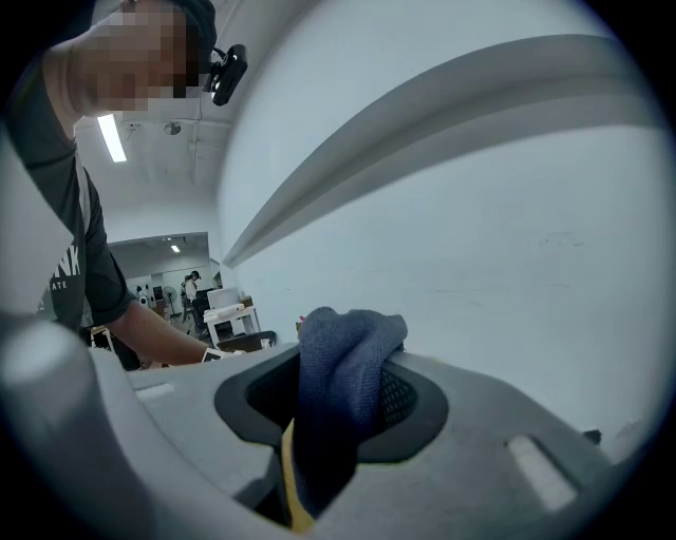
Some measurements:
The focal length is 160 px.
Checking: how far is the surface at (283, 262) from my camera right now in inches? Number only.
Answer:
42
Checking: how far is the surface at (454, 230) from my camera right now in inches? Number only.
Answer:
14
Checking: how far is the surface at (282, 179) from my camera right now in inches? Number only.
Answer:
24
Checking: how far is the surface at (265, 204) from my camera right now in inches? Number only.
Answer:
31
Checking: how far is the surface at (239, 236) from my camera right now in inches? Number only.
Answer:
50
